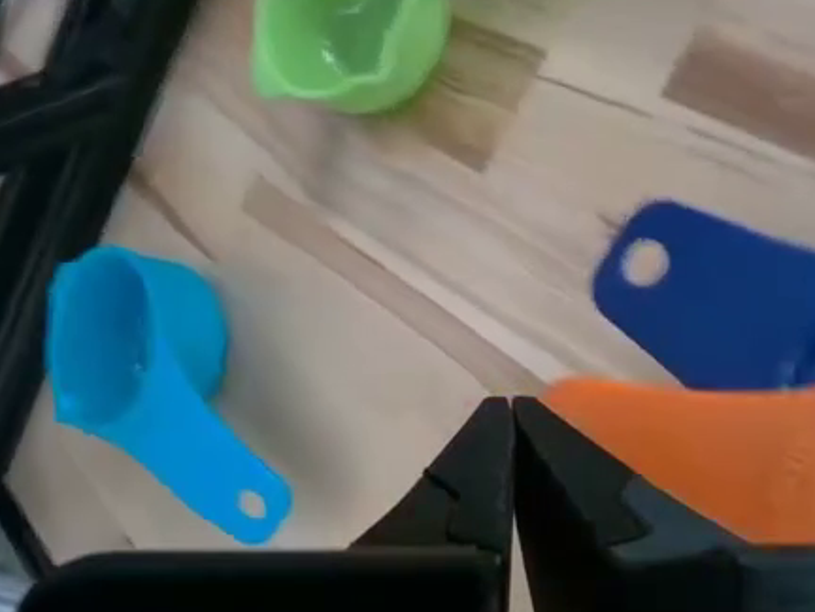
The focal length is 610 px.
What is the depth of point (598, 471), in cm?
7.5
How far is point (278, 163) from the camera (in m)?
0.250
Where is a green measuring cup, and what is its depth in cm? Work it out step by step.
Pixel: (351, 34)
Endpoints: (255, 44), (444, 44)
Size in the image = 444 - 255 = 189 px
Actual size: about 6.6 cm
Distance = focal length * actual size / size in the image = 610 * 6.6 / 189 = 21.3 cm
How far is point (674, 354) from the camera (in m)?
0.169
